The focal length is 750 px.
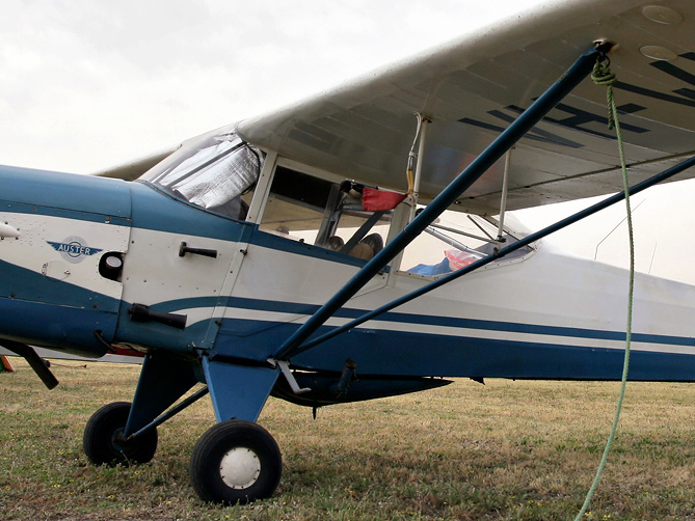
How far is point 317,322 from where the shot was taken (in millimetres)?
4451

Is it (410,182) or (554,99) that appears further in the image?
(410,182)

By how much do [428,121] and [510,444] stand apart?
138 inches

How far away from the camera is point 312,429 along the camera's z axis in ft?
24.7

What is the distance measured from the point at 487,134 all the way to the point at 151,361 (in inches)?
111

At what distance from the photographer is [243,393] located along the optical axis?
4619 millimetres

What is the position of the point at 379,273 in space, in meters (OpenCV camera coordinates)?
(0.23, 0.09, 5.22)

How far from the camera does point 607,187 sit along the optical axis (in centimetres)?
556

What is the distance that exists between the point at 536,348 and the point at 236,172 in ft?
8.33

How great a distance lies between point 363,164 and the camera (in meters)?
5.21

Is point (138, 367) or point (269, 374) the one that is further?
point (138, 367)

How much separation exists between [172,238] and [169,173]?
622 millimetres

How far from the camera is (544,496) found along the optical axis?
4490 mm

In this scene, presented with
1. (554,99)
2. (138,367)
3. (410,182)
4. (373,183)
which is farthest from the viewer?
(138,367)

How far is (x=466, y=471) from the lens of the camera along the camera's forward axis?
208 inches

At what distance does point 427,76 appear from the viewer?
13.2 feet

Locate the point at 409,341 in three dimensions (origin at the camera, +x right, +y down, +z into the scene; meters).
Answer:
(0.44, 0.57, 5.24)

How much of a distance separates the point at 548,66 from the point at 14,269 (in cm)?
300

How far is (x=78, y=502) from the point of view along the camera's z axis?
14.2 feet

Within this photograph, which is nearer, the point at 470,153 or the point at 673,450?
the point at 470,153

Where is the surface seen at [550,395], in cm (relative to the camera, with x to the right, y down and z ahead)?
(326, 218, 1176)

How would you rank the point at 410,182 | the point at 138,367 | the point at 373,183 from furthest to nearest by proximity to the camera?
the point at 138,367, the point at 373,183, the point at 410,182

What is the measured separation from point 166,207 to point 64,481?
1.81m
